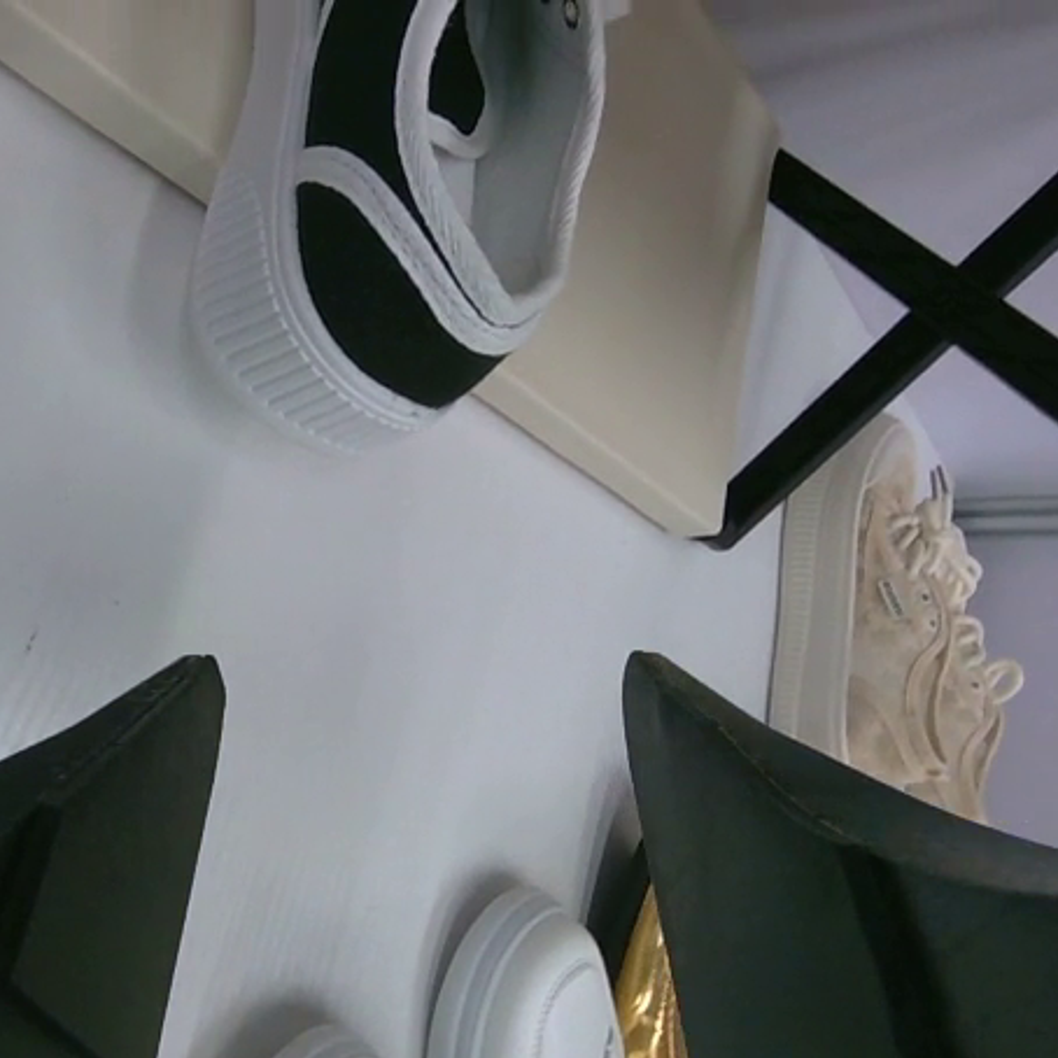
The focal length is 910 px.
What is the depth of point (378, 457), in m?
0.329
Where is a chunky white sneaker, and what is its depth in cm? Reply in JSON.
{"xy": [523, 1047], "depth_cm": 32.3}
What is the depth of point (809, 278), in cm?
60.2
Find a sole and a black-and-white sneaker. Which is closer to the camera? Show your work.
Sole: at (257, 327), depth ~ 22.4 cm
Black-and-white sneaker: at (392, 220), depth ~ 19.9 cm
Depths: 19.9 < 22.4
Closer: black-and-white sneaker
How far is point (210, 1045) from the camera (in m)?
0.279
